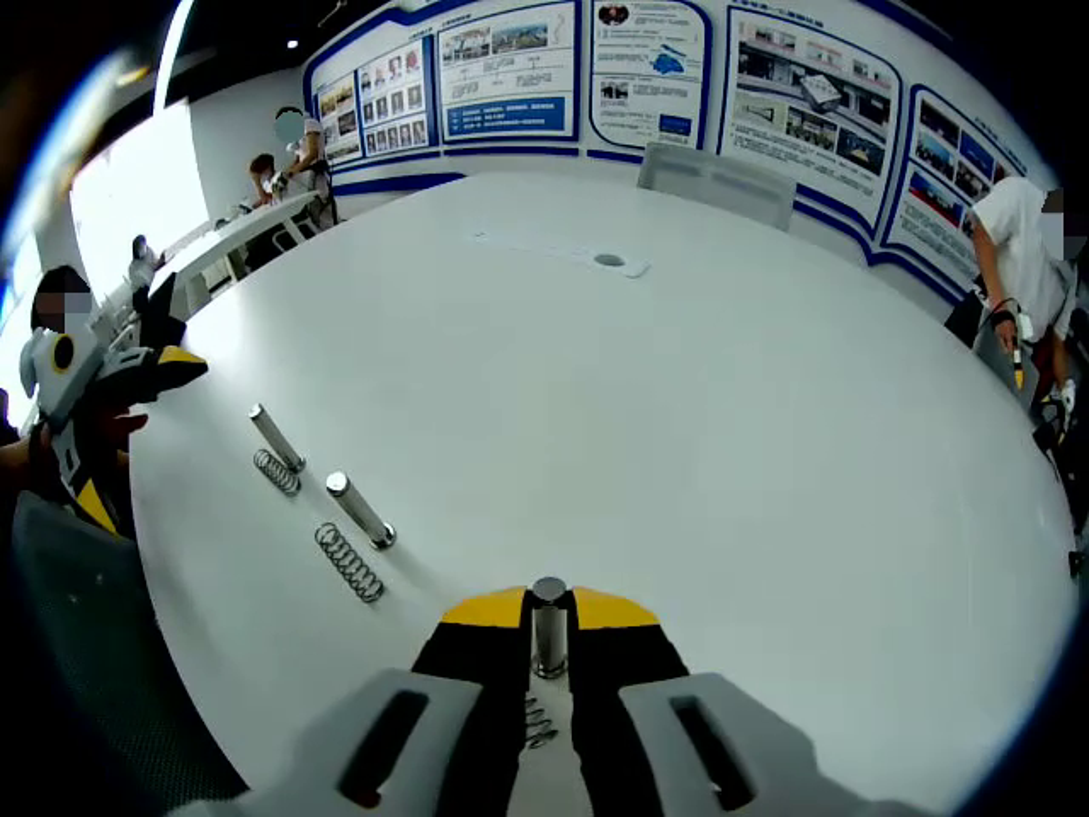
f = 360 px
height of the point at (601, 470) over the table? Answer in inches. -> 0.0 inches
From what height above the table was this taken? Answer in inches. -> 7.1 inches
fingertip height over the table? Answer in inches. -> 1.8 inches
